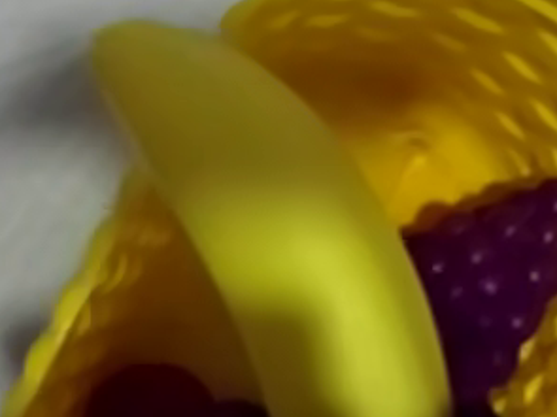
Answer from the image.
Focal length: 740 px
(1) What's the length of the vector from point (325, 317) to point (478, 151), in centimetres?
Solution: Around 19.8 centimetres.
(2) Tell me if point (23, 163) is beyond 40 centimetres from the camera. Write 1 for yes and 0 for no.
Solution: 0
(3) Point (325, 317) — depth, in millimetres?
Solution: 104 millimetres, roughly.
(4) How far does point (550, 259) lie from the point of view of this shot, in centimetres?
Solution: 24.8 centimetres from the camera.
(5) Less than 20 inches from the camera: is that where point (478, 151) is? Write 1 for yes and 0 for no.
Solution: 1
